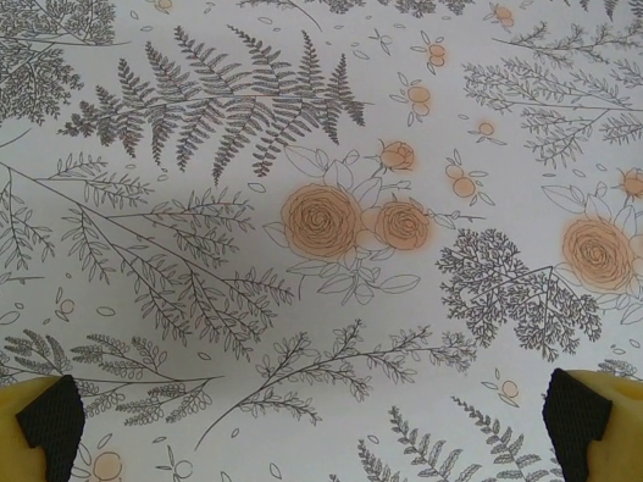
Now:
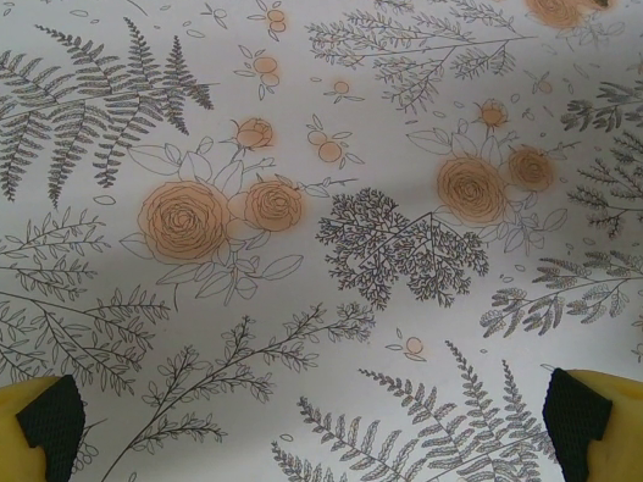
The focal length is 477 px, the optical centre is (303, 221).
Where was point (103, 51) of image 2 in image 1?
[278, 57]
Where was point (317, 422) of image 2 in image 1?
[404, 434]
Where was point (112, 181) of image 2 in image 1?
[266, 172]
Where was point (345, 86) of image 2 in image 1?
[490, 128]
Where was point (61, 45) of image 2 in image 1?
[245, 46]
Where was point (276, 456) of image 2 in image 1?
[360, 453]
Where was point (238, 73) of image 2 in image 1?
[393, 98]
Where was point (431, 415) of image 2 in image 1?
[513, 460]
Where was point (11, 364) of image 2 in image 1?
[158, 308]
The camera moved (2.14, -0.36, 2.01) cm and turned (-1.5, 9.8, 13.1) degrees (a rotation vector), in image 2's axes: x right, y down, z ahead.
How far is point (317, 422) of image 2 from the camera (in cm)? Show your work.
Match in image 1: (404, 434)
Lens distortion: small
With the camera's turn undone = (404, 434) rotated by (1.5, -9.8, -13.1) degrees = (363, 395)
Shift in x = 363 - 317 = 46 px
Pixels from centre = 363 - 303 = 60 px
Depth = (focal length * move right - pixels from centre * move ahead) / shift = (477 * 2.14 - 60 * 2.01) / 46 = (1020.78 - 120.6) / 46 = 900.18 / 46 = 19.6 cm
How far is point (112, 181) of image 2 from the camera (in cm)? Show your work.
Match in image 1: (266, 172)
Lens distortion: small
With the camera's turn undone = (266, 172) rotated by (1.5, -9.8, -13.1) degrees = (170, 177)
Shift in x = 170 - 112 = 58 px
Pixels from centre = 170 - 303 = -133 px
Depth = (focal length * move right - pixels from centre * move ahead) / shift = (477 * 2.14 - (-133) * 2.01) / 58 = (1020.78 - (-267.33)) / 58 = 1288.11 / 58 = 22.2 cm
